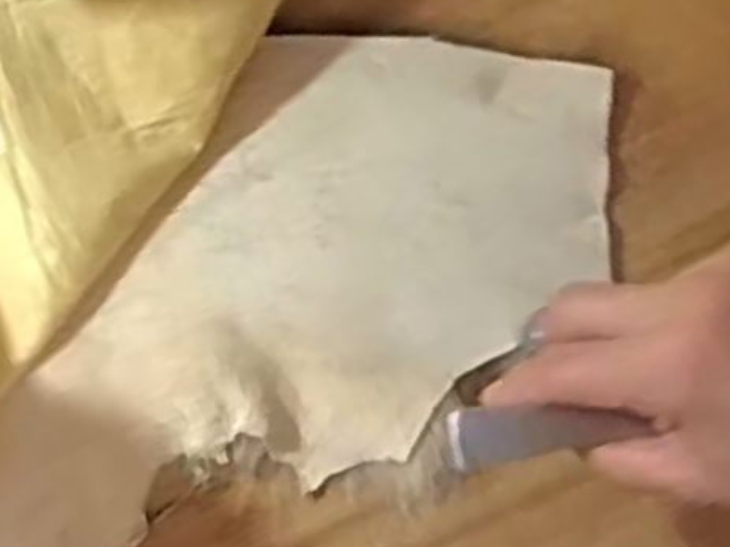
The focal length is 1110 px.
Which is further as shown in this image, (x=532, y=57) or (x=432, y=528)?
(x=532, y=57)

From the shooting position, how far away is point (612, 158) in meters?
0.531

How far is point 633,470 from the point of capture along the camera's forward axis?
0.396 m

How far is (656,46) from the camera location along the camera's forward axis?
1.810 ft

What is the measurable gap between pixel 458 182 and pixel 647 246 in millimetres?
89

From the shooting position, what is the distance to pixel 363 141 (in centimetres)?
51.4

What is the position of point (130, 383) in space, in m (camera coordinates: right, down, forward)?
(-0.101, 0.047, 0.468)

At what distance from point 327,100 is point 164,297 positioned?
0.381 feet

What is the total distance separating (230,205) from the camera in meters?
0.496

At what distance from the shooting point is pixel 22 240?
1.531 feet

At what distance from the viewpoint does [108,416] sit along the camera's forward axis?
0.465 meters

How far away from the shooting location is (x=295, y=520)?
0.468m

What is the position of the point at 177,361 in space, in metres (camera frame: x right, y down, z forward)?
(-0.081, 0.038, 0.471)

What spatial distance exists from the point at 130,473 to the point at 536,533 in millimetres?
176

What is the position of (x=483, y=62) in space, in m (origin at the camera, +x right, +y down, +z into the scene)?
(0.052, -0.095, 0.530)

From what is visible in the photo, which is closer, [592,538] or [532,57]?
[592,538]

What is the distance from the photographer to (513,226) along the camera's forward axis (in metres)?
0.514

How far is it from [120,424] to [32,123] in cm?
13.4

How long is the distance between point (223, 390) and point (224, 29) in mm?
154

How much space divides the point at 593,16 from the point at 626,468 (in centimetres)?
24.5
